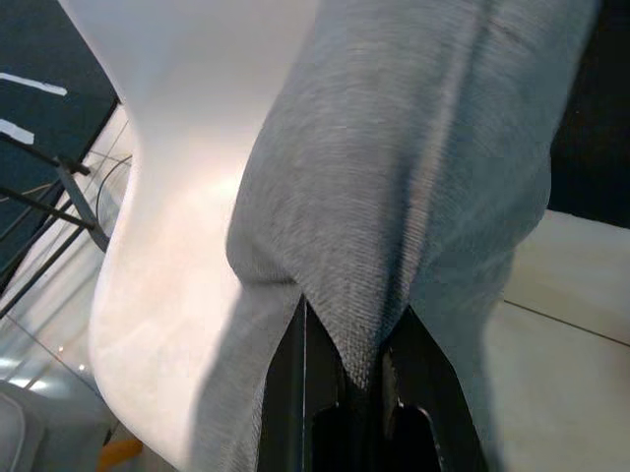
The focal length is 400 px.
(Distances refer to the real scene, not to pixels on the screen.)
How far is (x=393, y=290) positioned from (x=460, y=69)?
0.208ft

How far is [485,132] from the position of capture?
0.331ft

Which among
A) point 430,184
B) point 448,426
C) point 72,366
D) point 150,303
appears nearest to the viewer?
point 448,426

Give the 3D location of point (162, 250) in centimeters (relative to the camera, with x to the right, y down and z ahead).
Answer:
(-19.0, 2.2, 49.5)

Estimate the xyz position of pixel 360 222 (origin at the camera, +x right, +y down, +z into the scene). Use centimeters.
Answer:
(0.9, -0.2, 8.2)

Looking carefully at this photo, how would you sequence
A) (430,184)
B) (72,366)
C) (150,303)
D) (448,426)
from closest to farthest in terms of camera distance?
(448,426), (430,184), (150,303), (72,366)

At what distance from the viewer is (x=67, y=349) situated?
41.98 inches

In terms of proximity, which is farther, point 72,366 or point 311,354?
point 72,366

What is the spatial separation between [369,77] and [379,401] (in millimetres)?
79

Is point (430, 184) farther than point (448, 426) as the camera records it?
Yes

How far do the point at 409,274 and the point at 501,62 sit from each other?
6.9 centimetres

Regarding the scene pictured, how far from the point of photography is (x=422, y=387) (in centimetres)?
6.6

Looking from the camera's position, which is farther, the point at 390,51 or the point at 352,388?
the point at 390,51

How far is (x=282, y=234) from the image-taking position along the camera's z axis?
9.8cm

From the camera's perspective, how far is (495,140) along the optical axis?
0.103m

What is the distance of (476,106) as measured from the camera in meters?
0.100

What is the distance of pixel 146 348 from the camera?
1.514ft

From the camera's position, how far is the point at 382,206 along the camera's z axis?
8.3 centimetres

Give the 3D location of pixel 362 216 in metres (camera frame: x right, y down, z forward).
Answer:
(0.010, -0.003, 0.082)

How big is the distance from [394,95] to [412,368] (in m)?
0.065

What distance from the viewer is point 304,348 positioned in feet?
0.236

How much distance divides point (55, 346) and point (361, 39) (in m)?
1.267

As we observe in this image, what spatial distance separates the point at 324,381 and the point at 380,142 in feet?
0.177
